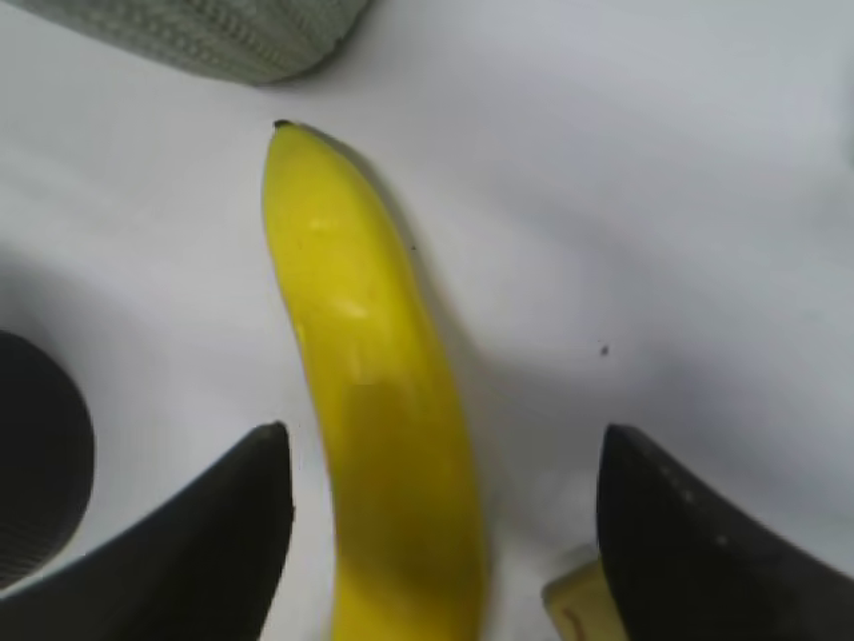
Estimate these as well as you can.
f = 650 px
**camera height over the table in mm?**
It's 181 mm up.

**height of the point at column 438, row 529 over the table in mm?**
Its height is 28 mm.

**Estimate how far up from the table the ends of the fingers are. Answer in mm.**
The tips are 60 mm up.

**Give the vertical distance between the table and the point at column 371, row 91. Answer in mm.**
Its height is 0 mm.

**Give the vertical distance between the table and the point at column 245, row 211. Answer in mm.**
Its height is 0 mm.

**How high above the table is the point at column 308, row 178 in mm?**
It's 25 mm up.

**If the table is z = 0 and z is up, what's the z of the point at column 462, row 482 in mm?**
It's 23 mm up.

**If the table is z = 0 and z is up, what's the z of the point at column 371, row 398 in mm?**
It's 29 mm up.

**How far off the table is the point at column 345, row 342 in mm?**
Its height is 27 mm.

